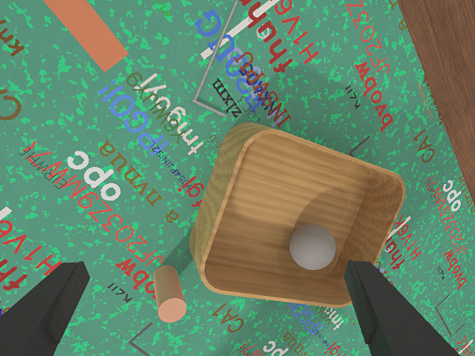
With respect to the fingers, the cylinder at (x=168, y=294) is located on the left.
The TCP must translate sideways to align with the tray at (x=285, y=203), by 4.9 cm to the right.
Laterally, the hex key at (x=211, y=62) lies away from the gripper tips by 1.3 cm to the left.
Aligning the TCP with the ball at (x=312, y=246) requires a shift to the right.
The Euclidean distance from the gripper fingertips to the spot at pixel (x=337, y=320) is 29.0 cm.
